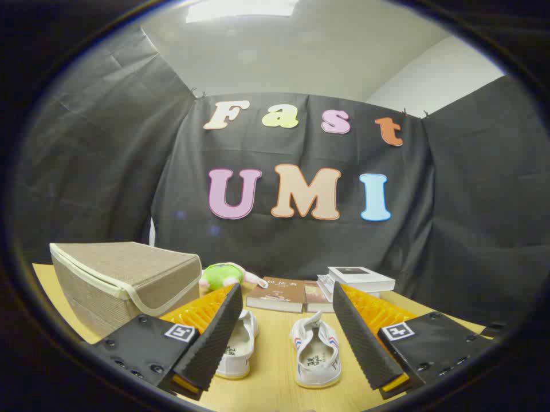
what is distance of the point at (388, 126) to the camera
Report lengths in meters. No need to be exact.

Around 1.03 meters.

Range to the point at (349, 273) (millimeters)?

Around 581 millimeters.

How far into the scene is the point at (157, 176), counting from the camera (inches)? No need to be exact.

Around 40 inches.

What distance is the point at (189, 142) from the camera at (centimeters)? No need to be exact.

Around 110 centimeters.

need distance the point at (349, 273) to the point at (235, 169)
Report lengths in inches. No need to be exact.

Around 34 inches.

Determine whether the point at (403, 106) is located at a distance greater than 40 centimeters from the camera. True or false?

True.

